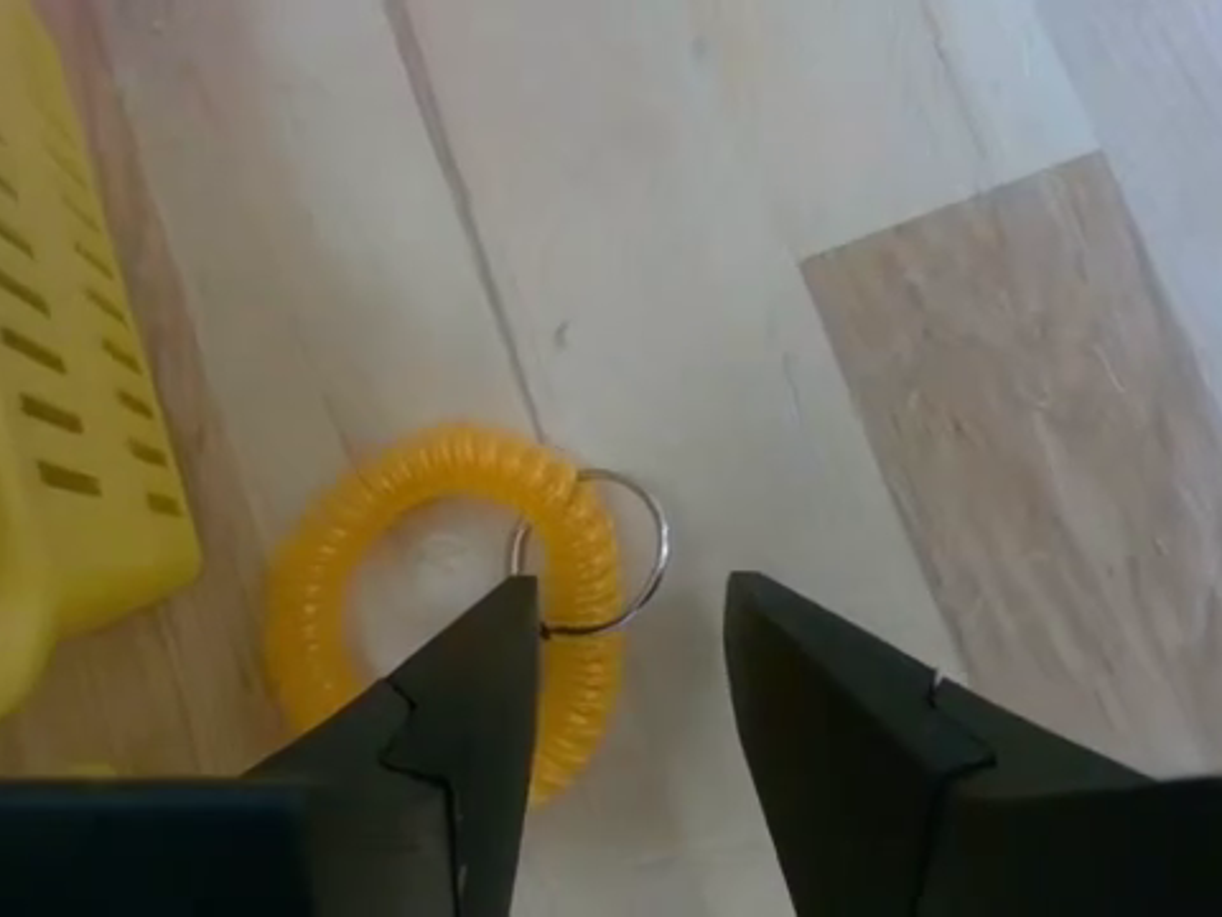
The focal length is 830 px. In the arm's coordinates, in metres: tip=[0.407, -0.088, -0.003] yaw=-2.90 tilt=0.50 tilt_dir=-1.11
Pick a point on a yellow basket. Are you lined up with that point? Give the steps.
Yellow basket: pixel (54, 505)
Spot straight below the gripper: (643, 608)
Gap right in the image ≈ -0.053 m
Gap up in the image ≈ 0.011 m
Image right, in the arm's axes = (cos(yaw), sin(yaw)) = (cos(-2.90), sin(-2.90)) = (-0.971, -0.239)
Image up, in the arm's axes = (-sin(yaw), cos(yaw)) = (0.239, -0.971)
Move = gap right × image right + gap up × image up = -0.053 × (-0.971, -0.239) + 0.011 × (0.239, -0.971) = (0.054, 0.002) m
New position = tip + move = (0.407, -0.088) + (0.054, 0.002) = (0.461, -0.086) m
Distance to move = √(0.054² + 0.002²) = 0.054 m
Lined up (within 0.02 m)? 0.054 ≥ 0.02, so no
